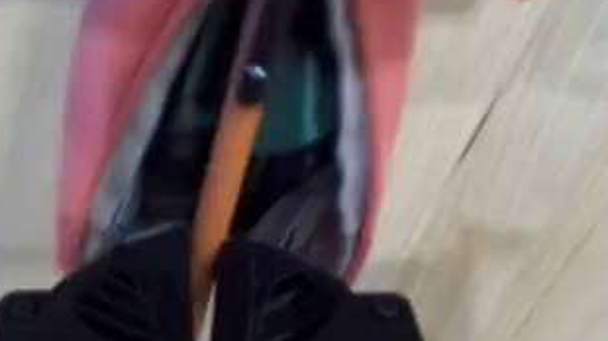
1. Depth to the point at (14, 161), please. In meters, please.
0.278 m.
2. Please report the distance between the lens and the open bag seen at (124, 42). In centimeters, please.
19.9 cm.
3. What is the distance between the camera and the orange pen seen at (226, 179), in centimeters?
18.4 cm.
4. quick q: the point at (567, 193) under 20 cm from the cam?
Nope.
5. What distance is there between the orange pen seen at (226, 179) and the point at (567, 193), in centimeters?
17.9 cm.
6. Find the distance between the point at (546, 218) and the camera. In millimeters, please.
314 mm.
